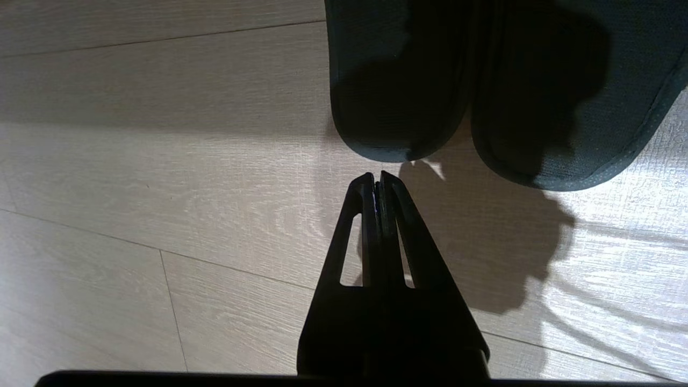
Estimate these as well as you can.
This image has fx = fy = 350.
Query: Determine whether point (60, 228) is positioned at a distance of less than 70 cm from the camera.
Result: Yes.
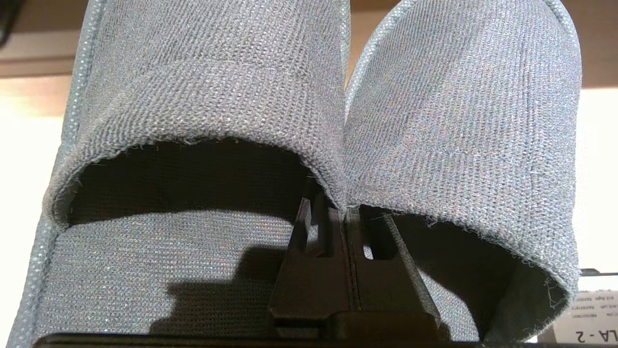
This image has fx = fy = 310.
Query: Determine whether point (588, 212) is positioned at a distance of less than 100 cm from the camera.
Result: Yes.
